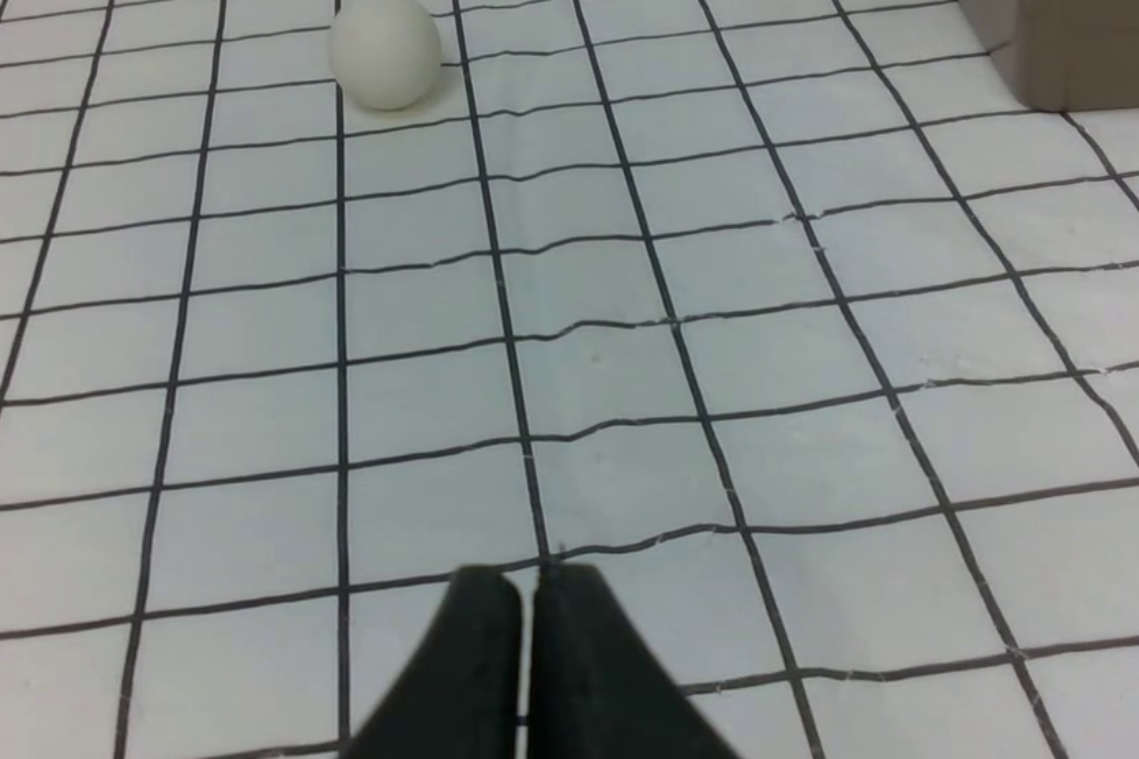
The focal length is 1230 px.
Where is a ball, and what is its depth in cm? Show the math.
Position in the image: (387, 52)
Edge pixels: (329, 51), (440, 51)
Size in the image = 440 - 329 = 111 px
Physical size ≈ 3.9 cm
Distance = focal length * physical size / size in the image = 1230 * 3.9 / 111 = 43.2 cm
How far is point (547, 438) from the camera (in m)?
0.316
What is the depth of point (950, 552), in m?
0.281
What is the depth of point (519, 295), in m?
0.359
